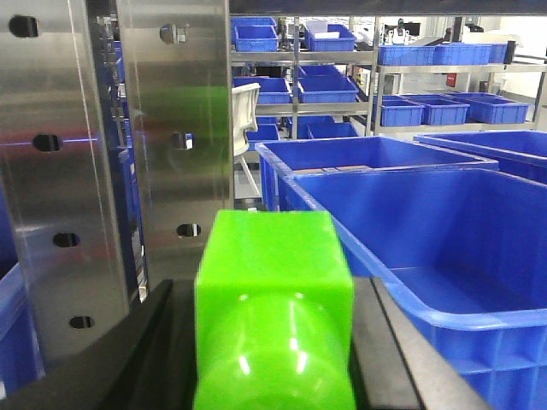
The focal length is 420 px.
Query: the camera and pixel (480,373) less than 60 centimetres apart? Answer in JSON.
Result: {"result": true}
Query: distance from camera to pixel (318,347)? Measure in cm. Answer in JSON.
Result: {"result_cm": 7.7}
Query: Depth reading at pixel (501,180)? Measure in cm. Answer in JSON.
Result: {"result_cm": 60.6}
Query: How much extra distance from the camera does pixel (454,309) have compared with pixel (79,236)? Measure in cm. Answer in JSON.
Result: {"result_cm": 34.0}
Query: Depth of pixel (510,236) from the viewer? Measure in cm. Answer in JSON.
Result: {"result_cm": 58.7}
Query: What's the depth of pixel (438,176) in this frame? Measure in cm. Answer in JSON.
Result: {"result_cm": 63.8}
Query: Q: distance between pixel (438,176) and pixel (510,236)? Measure in cm. Answer in JSON.
Result: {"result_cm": 12.5}
